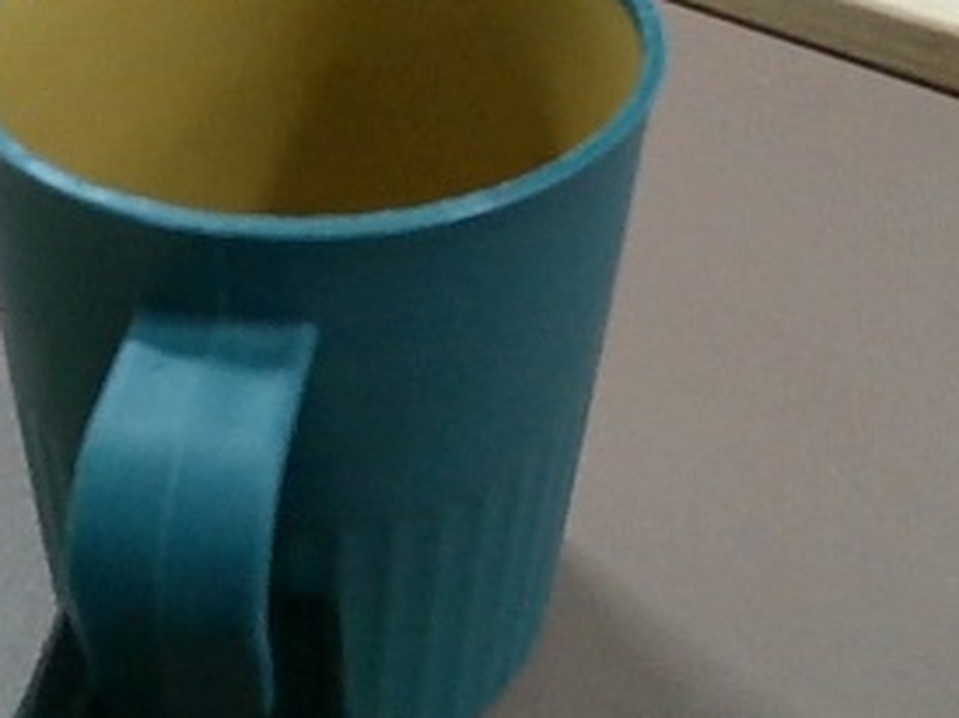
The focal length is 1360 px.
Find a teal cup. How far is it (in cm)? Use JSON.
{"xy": [299, 131], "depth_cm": 19.8}
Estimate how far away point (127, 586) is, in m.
0.115
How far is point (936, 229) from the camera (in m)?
0.291
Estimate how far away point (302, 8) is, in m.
0.190
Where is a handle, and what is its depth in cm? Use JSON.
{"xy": [176, 488], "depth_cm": 11.4}
